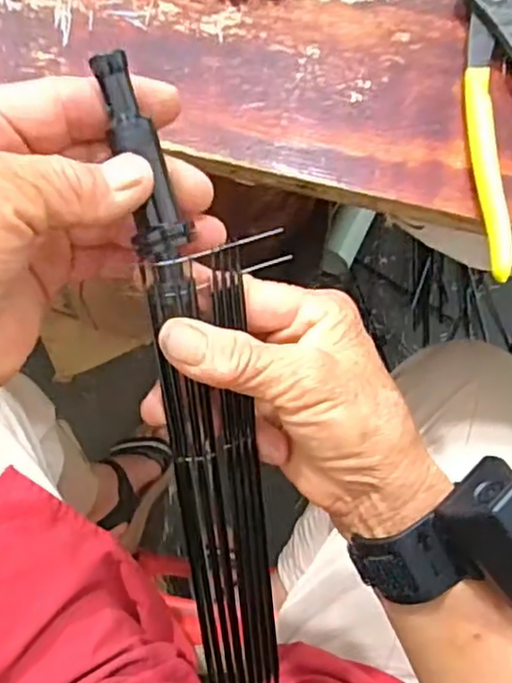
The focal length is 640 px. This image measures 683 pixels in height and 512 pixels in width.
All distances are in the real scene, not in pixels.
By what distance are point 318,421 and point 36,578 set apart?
0.267 m

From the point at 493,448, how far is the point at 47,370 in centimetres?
45.8

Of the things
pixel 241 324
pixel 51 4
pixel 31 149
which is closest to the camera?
pixel 31 149

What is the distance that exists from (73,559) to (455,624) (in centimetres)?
28.0

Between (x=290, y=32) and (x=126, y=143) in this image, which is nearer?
(x=126, y=143)

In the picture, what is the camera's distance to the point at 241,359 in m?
0.253

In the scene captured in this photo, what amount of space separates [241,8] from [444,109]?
0.388 feet

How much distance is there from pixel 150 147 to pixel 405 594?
0.207m

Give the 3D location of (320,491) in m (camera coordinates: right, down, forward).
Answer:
(0.029, 0.068, 0.277)

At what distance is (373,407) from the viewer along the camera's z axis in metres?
0.260

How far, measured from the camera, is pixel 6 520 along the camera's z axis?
1.448ft

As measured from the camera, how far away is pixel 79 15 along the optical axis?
14.49 inches

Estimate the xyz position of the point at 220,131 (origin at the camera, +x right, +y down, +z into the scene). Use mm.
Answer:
(-17, -101, 359)

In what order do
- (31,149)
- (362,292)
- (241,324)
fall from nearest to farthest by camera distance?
(31,149) → (241,324) → (362,292)

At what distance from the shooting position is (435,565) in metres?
0.261

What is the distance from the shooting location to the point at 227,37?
1.235 feet

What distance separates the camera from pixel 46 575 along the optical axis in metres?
0.419

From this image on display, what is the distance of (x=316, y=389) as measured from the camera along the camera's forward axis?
0.828 ft

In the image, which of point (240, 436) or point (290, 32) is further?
point (290, 32)

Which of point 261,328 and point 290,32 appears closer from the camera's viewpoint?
point 261,328

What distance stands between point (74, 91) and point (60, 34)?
13.1cm

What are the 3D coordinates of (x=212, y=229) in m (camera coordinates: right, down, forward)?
(-0.017, -0.042, 0.282)

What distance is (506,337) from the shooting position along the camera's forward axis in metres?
1.127
